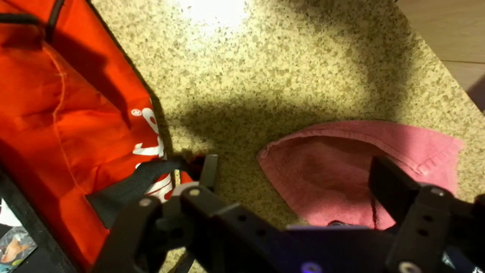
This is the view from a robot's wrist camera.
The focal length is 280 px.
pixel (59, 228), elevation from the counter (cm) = 14.4
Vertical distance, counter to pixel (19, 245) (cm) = 4.8
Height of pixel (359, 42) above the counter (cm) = 0.0
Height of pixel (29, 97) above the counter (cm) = 15.4
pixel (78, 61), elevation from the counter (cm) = 6.0
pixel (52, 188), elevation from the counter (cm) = 13.2
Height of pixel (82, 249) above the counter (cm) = 13.9
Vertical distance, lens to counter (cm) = 32.4
